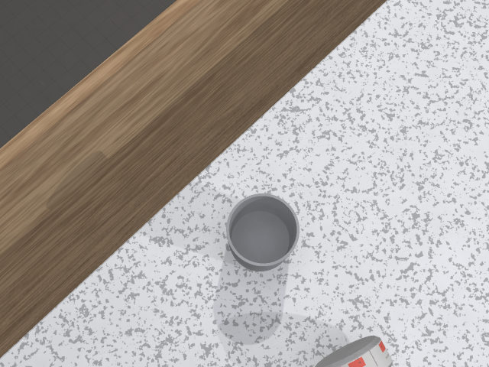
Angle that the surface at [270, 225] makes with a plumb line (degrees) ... 90
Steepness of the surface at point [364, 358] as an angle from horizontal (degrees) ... 13
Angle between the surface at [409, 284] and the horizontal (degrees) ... 0
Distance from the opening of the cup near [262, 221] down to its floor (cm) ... 9.0
